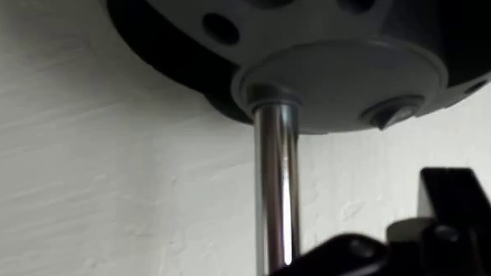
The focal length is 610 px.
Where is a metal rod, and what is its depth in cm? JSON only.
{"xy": [279, 114], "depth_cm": 18.8}
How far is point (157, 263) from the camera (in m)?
0.25
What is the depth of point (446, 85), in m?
0.20
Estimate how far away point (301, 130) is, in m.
0.22
